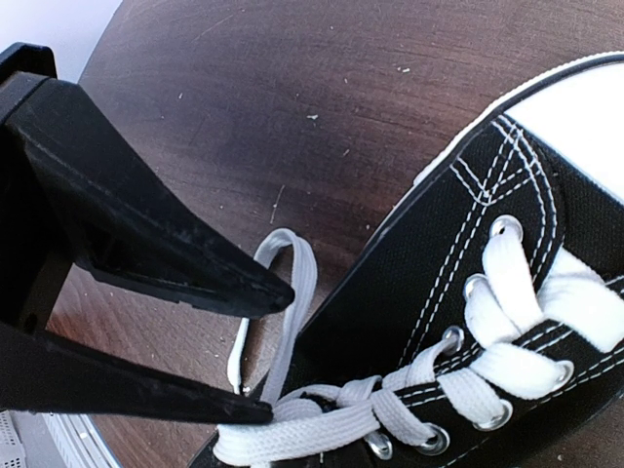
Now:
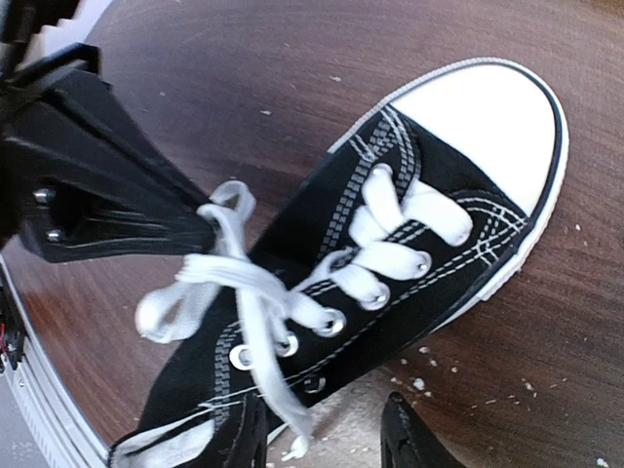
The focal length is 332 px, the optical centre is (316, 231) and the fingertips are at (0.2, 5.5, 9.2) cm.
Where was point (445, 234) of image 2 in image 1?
[597, 341]
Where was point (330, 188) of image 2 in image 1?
[423, 240]
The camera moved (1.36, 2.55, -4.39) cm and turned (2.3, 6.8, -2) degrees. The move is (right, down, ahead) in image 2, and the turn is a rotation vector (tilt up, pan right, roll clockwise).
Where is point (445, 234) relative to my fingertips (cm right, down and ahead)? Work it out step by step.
Same point in image 1: (597, 341)
Lens distortion: too large to triangulate
Depth ≈ 9.4 cm
Right of the camera ≈ 3.9 cm
Down from the camera ≈ 0.1 cm
Offset = (right, down, depth) - fingertips = (3.9, 0.1, 9.4) - (0.2, 5.5, 9.2) = (3.7, -5.4, 0.2) cm
If I closed now, would that point be between the fingertips? no
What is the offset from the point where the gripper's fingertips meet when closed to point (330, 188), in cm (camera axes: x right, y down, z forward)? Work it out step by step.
Same point in image 1: (423, 240)
Lens distortion: small
Corrected for the turn = (423, 240) rotated by (-2.3, -6.8, 2) degrees = (381, 256)
Parallax in y = 256 - 188 = 68 px
Pixels from centre = 256 - 231 = 25 px
Depth = (focal length × move down - pixels from centre × move ahead) / parallax = (332 × 2.55 - 25 × (-4.39)) / 68 = (846.6 - (-109.75)) / 68 = 956.35 / 68 = 14.1 cm
Right of the camera = (x - centre x) × depth / focal length = (330 - 316) × 14.1 / 332 = 0.6 cm
Down from the camera = (y - centre y) × depth / focal length = (188 - 231) × 14.1 / 332 = -1.8 cm
Offset = (right, down, depth) - fingertips = (0.6, -1.8, 14.1) - (0.2, 5.5, 9.2) = (0.4, -7.3, 4.9) cm
If I closed now, would that point be between the fingertips? no
